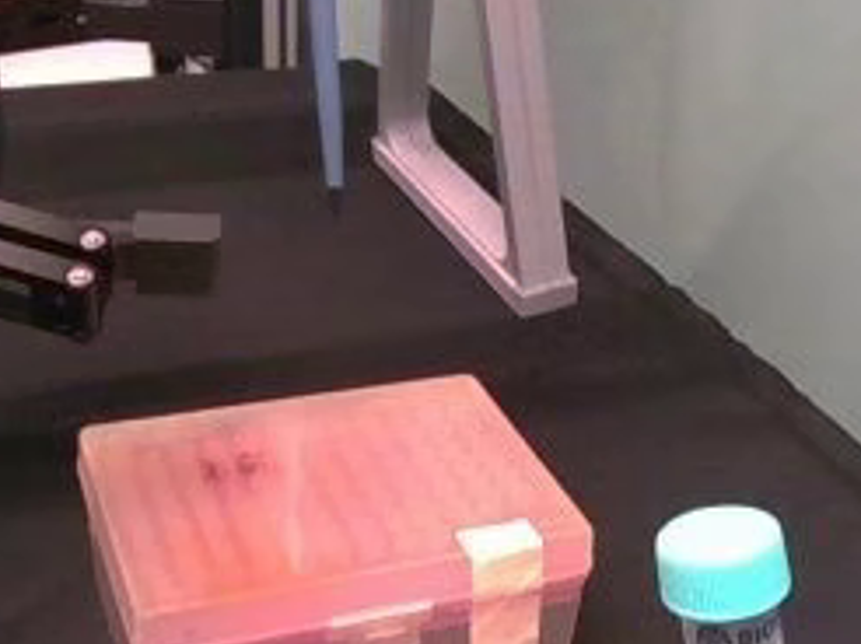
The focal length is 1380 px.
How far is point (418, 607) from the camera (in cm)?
33.6
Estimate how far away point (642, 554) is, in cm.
42.6
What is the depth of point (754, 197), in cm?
95.0
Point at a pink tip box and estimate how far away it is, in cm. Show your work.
Pixel: (309, 554)
Opposite edges: (105, 608), (572, 503)
Span in pixels = √((572 − 105)² + (608 − 503)²) = 479 px
Actual span ≈ 11.9 cm
Distance = focal length × actual span ÷ span in pixels = 1380 × 11.9 ÷ 479 = 34.3 cm
